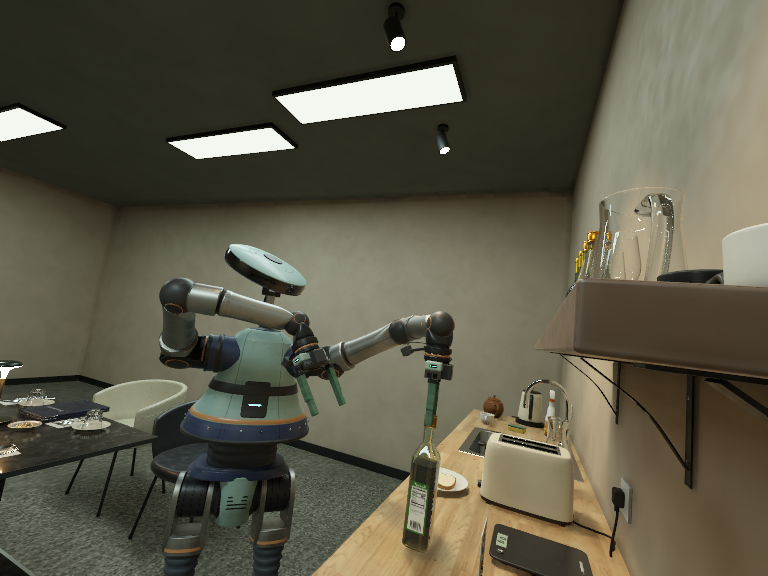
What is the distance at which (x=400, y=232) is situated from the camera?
3838mm

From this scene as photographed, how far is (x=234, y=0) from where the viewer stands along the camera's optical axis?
5.605 feet

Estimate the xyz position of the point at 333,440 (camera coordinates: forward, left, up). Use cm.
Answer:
(374.8, 54.0, -163.2)

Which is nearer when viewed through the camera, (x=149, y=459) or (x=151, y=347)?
(x=149, y=459)

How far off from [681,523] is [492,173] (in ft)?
9.57

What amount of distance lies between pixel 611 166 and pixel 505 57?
0.85 metres

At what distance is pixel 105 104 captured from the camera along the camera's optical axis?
109.95 inches

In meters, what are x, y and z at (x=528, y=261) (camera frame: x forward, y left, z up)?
(3.280, -1.353, 0.248)

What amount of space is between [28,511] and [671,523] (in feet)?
10.91

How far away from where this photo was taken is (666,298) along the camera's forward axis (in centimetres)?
9.2

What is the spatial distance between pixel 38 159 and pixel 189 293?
5.23 m

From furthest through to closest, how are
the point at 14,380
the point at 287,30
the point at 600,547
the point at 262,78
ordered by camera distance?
the point at 14,380 > the point at 262,78 > the point at 287,30 > the point at 600,547

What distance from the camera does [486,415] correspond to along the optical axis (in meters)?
2.17

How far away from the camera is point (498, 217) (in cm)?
345.3

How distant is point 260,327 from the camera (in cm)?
115.4

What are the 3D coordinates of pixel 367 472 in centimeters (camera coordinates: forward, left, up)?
(347.7, 16.4, -183.1)

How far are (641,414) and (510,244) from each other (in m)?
2.69

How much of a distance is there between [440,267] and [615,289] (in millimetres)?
3547

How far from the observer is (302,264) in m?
4.28

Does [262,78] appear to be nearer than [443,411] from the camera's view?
Yes

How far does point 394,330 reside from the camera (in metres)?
1.11

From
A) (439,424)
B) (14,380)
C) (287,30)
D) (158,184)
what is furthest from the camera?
(14,380)

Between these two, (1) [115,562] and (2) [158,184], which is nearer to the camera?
(1) [115,562]
